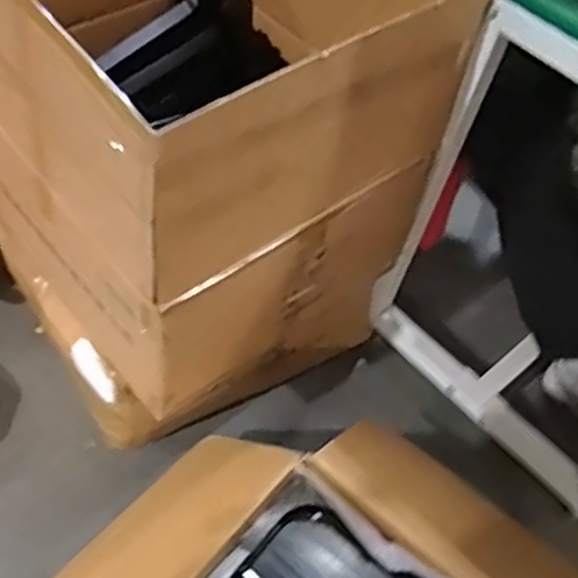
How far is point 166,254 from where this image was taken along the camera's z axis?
81.8cm

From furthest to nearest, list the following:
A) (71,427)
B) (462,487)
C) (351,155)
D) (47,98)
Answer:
(71,427), (462,487), (351,155), (47,98)

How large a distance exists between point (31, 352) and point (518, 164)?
1.118 metres

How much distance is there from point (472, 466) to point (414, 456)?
30.8 centimetres

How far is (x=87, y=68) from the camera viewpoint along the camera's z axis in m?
0.736

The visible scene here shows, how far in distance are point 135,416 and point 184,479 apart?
0.553ft

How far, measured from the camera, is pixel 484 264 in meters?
1.719

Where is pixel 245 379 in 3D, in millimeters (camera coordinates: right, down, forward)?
(-84, 171, 1359)

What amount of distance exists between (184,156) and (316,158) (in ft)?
0.756

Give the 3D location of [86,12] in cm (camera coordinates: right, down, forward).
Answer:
(-33.4, -44.9, 119.5)

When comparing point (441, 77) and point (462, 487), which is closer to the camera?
point (441, 77)

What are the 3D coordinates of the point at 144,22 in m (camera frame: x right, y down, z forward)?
(-0.256, -0.462, 1.287)

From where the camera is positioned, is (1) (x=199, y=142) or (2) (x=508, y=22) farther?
(2) (x=508, y=22)

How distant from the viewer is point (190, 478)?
3.745 ft

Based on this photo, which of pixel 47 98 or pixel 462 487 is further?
pixel 462 487

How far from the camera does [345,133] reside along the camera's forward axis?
918 mm

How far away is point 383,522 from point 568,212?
0.893 meters

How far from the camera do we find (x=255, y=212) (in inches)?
34.53

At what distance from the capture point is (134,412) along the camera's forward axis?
124.3cm

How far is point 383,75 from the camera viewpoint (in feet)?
2.908

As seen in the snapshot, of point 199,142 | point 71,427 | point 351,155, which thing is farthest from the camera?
point 71,427

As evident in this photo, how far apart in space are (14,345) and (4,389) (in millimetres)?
95

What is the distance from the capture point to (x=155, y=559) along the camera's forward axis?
3.339ft
